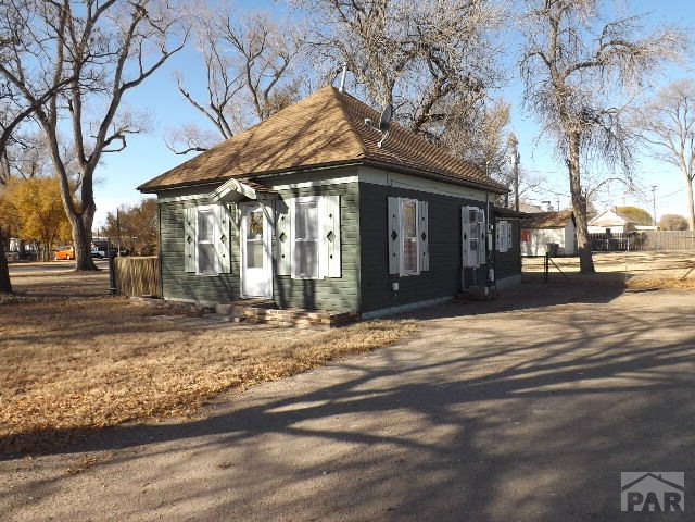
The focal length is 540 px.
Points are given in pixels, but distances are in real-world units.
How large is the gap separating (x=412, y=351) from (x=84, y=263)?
89.9 ft

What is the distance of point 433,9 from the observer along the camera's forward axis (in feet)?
70.9

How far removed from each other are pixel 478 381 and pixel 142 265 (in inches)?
459

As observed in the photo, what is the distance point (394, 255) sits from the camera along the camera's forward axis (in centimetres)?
1148

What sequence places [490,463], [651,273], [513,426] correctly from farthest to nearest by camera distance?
[651,273] > [513,426] > [490,463]

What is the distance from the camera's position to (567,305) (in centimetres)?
1295

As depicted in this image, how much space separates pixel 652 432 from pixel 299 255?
26.1ft

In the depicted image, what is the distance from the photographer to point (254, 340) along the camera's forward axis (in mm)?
8812

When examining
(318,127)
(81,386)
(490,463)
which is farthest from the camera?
(318,127)

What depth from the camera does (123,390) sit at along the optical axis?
19.7 feet

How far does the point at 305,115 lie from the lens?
13797mm

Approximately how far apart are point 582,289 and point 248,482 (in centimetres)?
1543

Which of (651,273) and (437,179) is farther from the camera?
(651,273)

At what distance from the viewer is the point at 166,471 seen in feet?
13.0

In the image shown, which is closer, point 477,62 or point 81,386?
point 81,386

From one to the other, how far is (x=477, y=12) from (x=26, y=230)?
48.3 metres

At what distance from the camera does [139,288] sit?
50.4 feet

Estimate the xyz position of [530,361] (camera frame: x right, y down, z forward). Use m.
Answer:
(2.31, 1.27, 6.88)

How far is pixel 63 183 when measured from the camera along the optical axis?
2853 cm

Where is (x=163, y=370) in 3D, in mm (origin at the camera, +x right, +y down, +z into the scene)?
(-2336, 1385, 6910)

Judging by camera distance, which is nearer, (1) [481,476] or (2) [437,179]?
(1) [481,476]

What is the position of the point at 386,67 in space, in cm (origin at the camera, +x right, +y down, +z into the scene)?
(162, -812, 2294)

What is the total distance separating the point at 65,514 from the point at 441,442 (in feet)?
8.68
